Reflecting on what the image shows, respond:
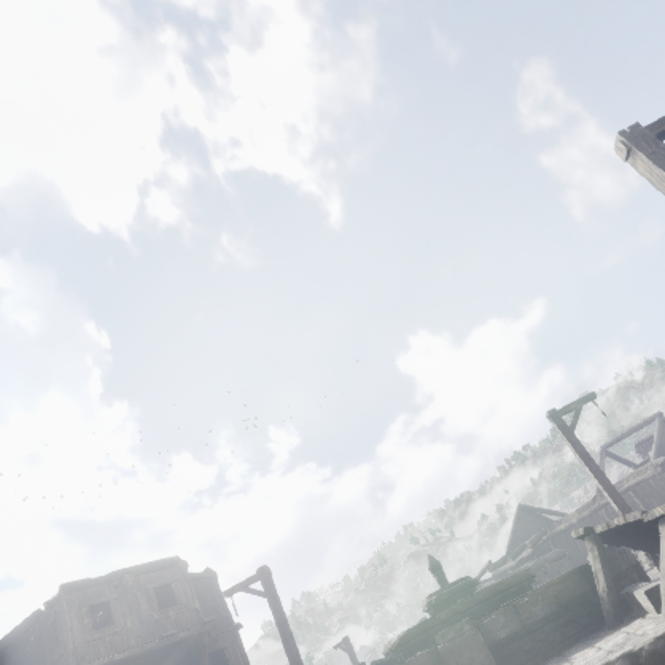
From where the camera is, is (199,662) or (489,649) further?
(199,662)

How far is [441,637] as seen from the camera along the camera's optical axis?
599cm

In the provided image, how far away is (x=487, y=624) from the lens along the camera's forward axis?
236 inches

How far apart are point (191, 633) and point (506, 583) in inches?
607

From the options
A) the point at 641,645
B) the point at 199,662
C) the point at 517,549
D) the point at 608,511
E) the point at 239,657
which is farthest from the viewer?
the point at 517,549

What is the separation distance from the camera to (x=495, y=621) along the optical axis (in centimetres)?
601

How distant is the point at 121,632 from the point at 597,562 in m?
17.9

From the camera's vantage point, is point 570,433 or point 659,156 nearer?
point 659,156

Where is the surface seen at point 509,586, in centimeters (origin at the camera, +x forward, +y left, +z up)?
(772, -288, -415)

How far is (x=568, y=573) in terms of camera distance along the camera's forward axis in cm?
641

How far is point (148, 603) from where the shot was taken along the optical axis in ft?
61.3

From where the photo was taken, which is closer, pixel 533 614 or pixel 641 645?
pixel 641 645

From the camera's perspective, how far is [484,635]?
5.99 meters

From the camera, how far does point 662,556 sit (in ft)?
16.3

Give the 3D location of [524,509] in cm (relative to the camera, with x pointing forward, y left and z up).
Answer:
(4161, -1649, -1548)

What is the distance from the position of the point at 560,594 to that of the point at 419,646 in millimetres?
2721

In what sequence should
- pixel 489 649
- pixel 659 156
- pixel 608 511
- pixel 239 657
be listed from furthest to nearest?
pixel 608 511, pixel 239 657, pixel 659 156, pixel 489 649

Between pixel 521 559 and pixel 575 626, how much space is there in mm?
31404

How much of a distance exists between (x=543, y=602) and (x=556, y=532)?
3213 centimetres

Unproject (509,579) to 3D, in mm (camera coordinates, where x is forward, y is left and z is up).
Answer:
(7794, -2903, -4080)

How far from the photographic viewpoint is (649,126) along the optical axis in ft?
21.7

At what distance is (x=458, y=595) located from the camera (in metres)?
8.48

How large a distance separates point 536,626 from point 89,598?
57.9ft
